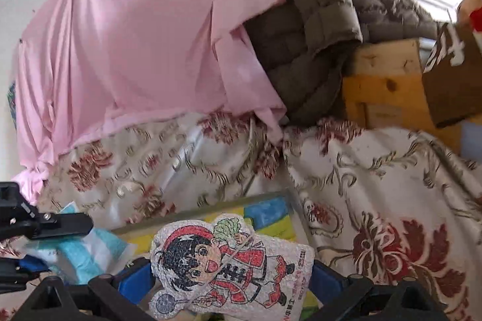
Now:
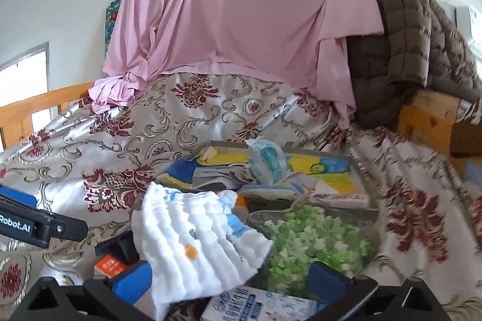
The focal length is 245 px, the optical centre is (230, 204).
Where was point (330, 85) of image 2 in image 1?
[242, 92]
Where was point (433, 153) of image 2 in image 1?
[411, 136]
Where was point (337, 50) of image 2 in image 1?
[238, 45]
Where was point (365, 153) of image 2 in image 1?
[310, 169]
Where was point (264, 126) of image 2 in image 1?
[164, 187]
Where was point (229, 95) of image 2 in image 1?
[124, 156]
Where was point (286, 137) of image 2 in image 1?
[197, 190]
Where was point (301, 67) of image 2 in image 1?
[212, 83]
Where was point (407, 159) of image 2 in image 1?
[374, 163]
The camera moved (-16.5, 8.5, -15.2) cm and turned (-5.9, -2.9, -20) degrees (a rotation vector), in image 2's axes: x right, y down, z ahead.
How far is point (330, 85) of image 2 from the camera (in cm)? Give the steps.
Match in image 1: (242, 92)
Lens distortion: too large to triangulate
Depth ≈ 69.5 cm
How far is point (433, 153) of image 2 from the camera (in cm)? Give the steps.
Match in image 1: (411, 136)
Lens distortion: too large to triangulate
Depth ≈ 38.2 cm
